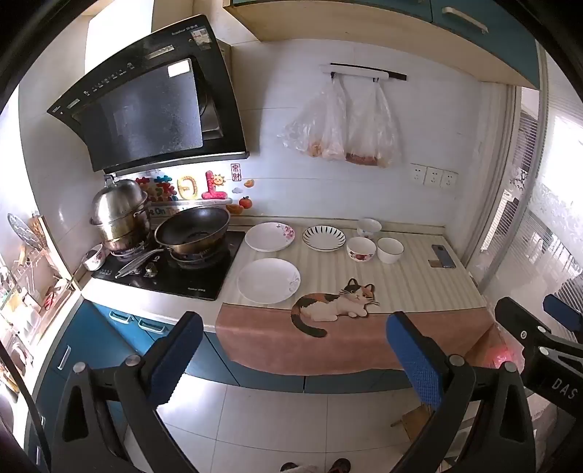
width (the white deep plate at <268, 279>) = 20.0 centimeters
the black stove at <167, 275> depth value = 68.9 centimeters
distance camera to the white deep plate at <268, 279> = 70.7 centimeters
